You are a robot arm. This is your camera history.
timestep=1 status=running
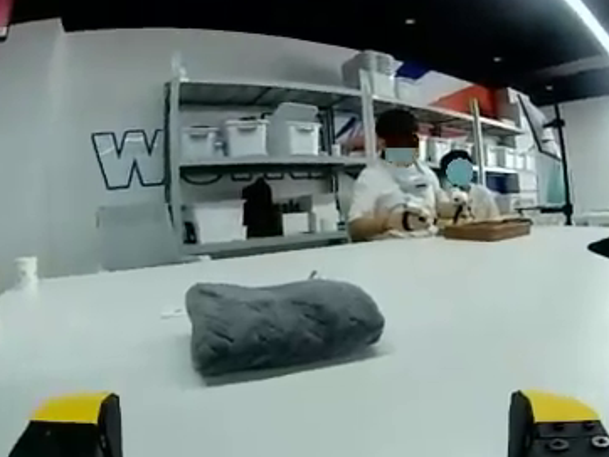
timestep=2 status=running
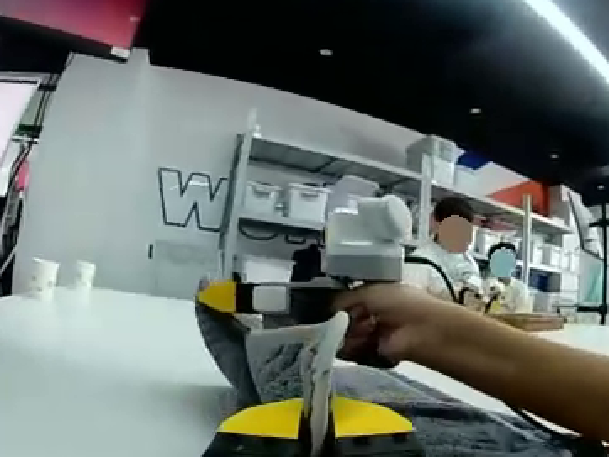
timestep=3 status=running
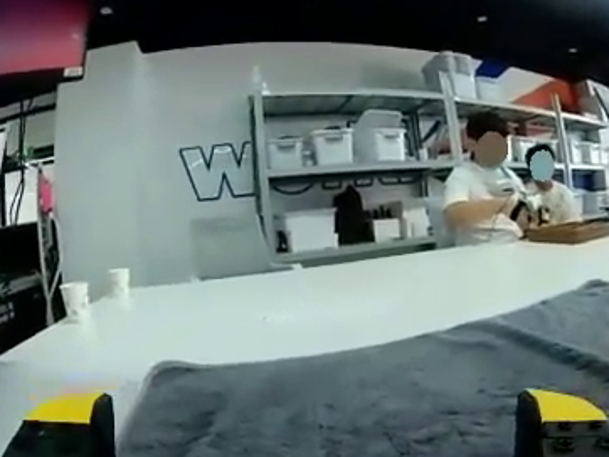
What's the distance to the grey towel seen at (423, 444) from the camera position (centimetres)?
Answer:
approximately 20cm
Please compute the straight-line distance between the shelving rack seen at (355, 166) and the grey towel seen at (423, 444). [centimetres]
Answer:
approximately 228cm
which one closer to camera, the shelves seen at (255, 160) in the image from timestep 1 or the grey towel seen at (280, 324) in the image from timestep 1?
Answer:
the grey towel
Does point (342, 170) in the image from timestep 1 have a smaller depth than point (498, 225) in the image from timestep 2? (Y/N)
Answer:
Y
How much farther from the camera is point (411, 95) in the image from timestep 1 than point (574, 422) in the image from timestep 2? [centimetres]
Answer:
294cm
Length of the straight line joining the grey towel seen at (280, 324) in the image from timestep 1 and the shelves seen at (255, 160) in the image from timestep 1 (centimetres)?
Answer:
approximately 210cm
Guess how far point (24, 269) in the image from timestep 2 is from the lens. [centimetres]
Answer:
approximately 203cm
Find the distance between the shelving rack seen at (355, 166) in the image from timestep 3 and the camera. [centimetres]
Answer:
approximately 239cm
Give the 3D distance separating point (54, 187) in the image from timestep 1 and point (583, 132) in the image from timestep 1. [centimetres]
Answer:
approximately 643cm
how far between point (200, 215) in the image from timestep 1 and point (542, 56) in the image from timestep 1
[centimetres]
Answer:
approximately 431cm
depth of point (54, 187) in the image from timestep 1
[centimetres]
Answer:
approximately 218cm
